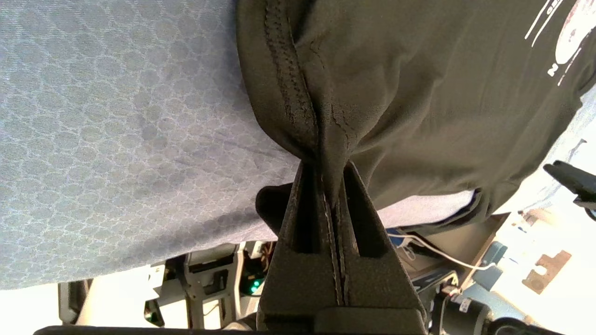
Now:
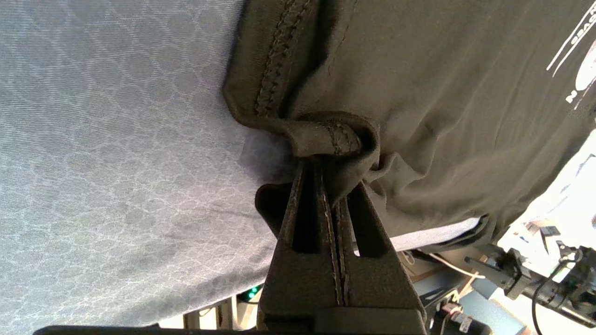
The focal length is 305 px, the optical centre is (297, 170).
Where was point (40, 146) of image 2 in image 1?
[75, 45]
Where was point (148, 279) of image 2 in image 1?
[160, 206]
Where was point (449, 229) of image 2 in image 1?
[444, 202]
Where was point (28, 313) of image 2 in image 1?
[57, 225]
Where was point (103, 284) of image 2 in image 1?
[121, 202]
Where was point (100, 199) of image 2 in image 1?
[121, 108]
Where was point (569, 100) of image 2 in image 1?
[551, 74]
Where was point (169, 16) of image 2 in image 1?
out of view
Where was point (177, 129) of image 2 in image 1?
[187, 45]
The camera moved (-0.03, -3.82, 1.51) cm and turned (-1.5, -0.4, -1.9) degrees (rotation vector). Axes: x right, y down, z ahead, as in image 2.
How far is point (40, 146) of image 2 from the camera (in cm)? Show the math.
Match in image 1: (75, 45)
Lens distortion: small
With the camera's turn undone = (75, 45) rotated by (1.5, 0.4, 1.9) degrees = (80, 29)
Disparity in y = 29 − 146 = -117 px
Pixels from centre = 29 − 170 = -141 px
Depth = (focal length × move down − pixels from centre × move ahead) / disparity = (305 × (-3.82) − (-141) × 1.51) / (-117) = (-1165.1 − (-212.91)) / (-117) = -952.19 / (-117) = 8.1 cm
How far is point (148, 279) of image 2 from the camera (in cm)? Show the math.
Match in image 1: (160, 206)
Lens distortion: small
With the camera's turn undone = (160, 206) rotated by (1.5, 0.4, 1.9) degrees = (162, 193)
Disparity in y = 193 − 279 = -86 px
Pixels from centre = 193 − 170 = 23 px
Depth = (focal length × move down − pixels from centre × move ahead) / disparity = (305 × (-3.82) − 23 × 1.51) / (-86) = (-1165.1 − 34.73) / (-86) = -1199.83 / (-86) = 14.0 cm
